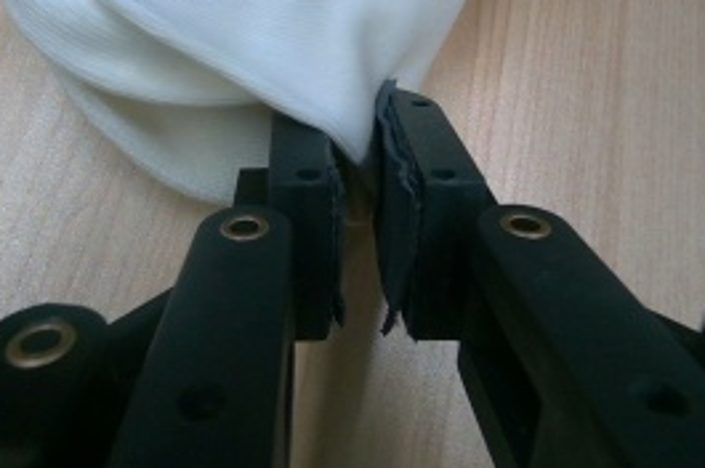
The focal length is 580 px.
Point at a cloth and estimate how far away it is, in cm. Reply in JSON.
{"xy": [182, 46], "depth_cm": 8.0}
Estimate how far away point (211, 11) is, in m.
0.082
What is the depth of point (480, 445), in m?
0.097
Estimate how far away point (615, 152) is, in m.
0.120
